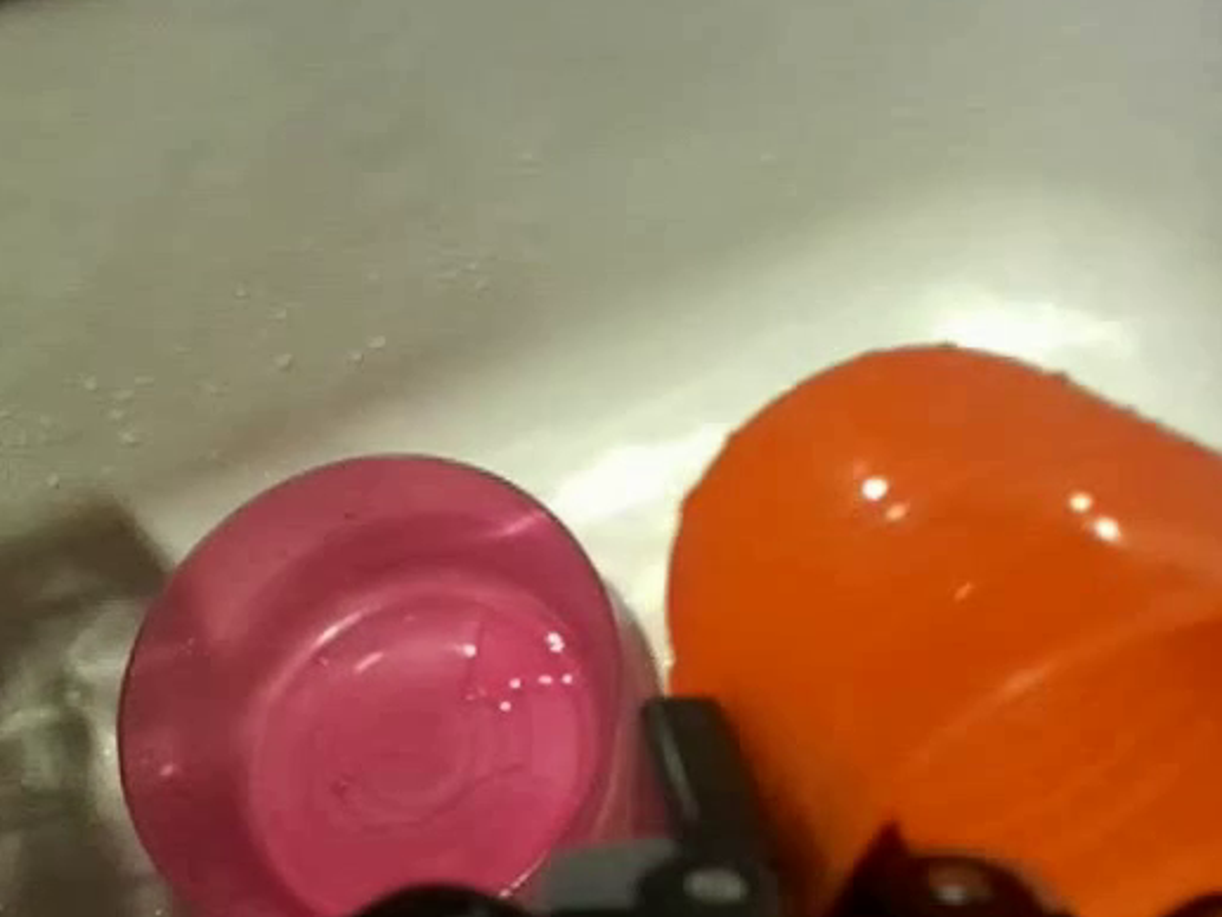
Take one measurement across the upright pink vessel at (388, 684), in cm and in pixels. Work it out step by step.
Real size ≈ 12.3 cm
Opposite edges: (120, 757), (629, 620)
Size in the image = √((629 - 120)² + (757 - 620)²) = 527 px
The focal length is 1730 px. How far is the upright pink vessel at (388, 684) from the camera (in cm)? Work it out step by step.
Distance = focal length · real size / size in the image = 1730 · 12.3 / 527 = 40.4 cm
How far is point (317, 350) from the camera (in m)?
0.43
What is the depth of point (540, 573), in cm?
42.4
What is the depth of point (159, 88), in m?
0.36
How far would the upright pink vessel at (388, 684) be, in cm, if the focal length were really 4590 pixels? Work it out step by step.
Distance = focal length · real size / size in the image = 4590 · 12.3 / 527 = 107.1 cm
